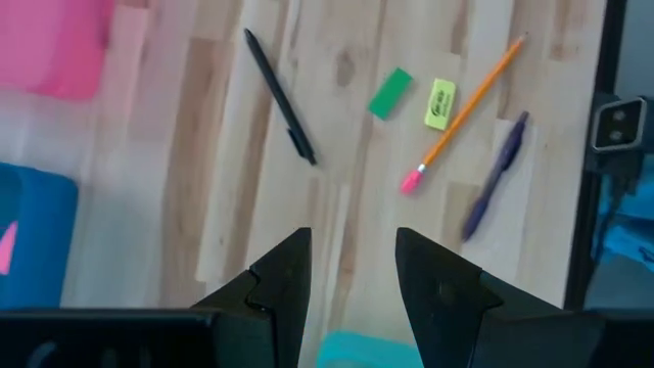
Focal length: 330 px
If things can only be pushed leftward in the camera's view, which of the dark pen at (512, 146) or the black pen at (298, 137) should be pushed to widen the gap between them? The black pen.
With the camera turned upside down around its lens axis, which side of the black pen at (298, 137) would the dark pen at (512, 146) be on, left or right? Left.
